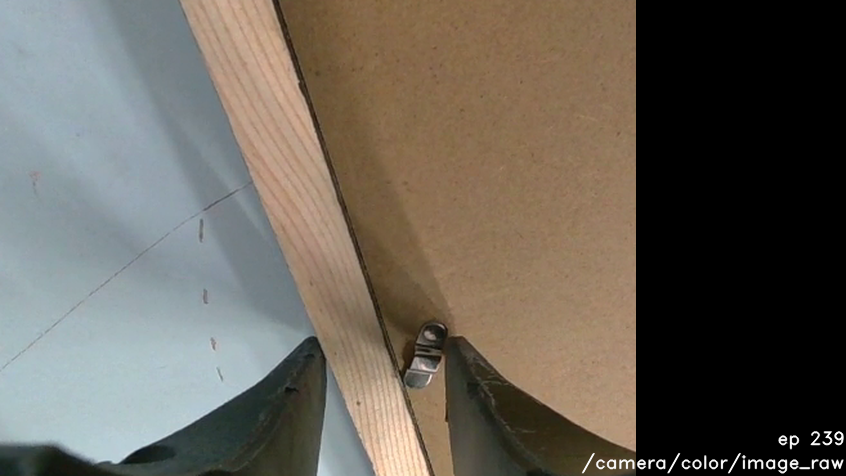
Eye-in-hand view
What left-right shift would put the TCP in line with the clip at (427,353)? 1.2 centimetres right
